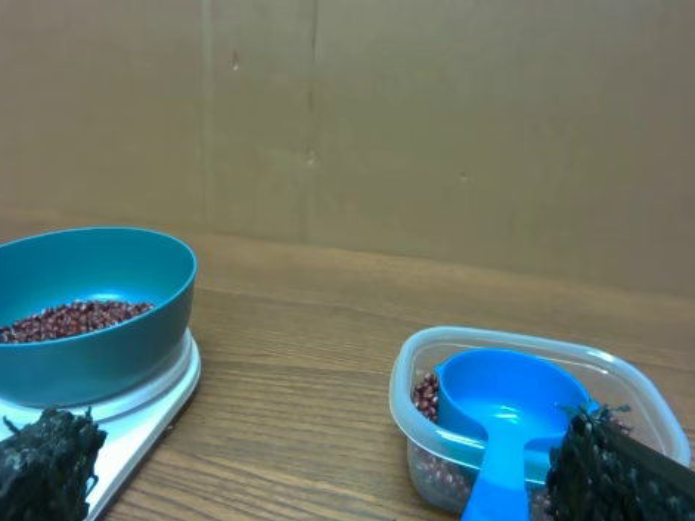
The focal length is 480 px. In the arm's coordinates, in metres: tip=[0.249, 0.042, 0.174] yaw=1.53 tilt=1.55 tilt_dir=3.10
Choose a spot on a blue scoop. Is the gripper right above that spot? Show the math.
Blue scoop: pixel (506, 390)
Spot straight below the gripper: below the image
Offset right in the image ≈ 0.127 m
Offset up in the image ≈ 0.186 m
Image right, in the arm's axes = (cos(yaw), sin(yaw)) = (cos(1.53), sin(1.53)) = (0.041, 0.999)
Image up, in the arm's axes = (-sin(yaw), cos(yaw)) = (-0.999, 0.041)
Move = offset right · image right + offset up · image up = 0.127 · (0.041, 0.999) + 0.186 · (-0.999, 0.041) = (-0.181, 0.134) m
Goal = tip + move = (0.249, 0.042) + (-0.181, 0.134) = (0.068, 0.176) m
Length of the move = √((-0.181)² + 0.134²) = 0.225 m
Lined up (within 0.02 m)? 0.225 ≥ 0.02, so no
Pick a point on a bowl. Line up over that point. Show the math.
Bowl: pixel (130, 264)
Spot straight below the gripper: below the image
Offset right in the image ≈ -0.165 m
Offset up in the image ≈ 0.292 m
Image right, in the arm's axes = (cos(yaw), sin(yaw)) = (cos(1.53), sin(1.53)) = (0.041, 0.999)
Image up, in the arm's axes = (-sin(yaw), cos(yaw)) = (-0.999, 0.041)
Move = offset right · image right + offset up · image up = -0.165 · (0.041, 0.999) + 0.292 · (-0.999, 0.041) = (-0.298, -0.153) m
Goal = tip + move = (0.249, 0.042) + (-0.298, -0.153) = (-0.049, -0.111) m
Length of the move = √((-0.298)² + (-0.153)²) = 0.335 m
Lined up before the move (within 0.02 m)? 0.335 ≥ 0.02, so no
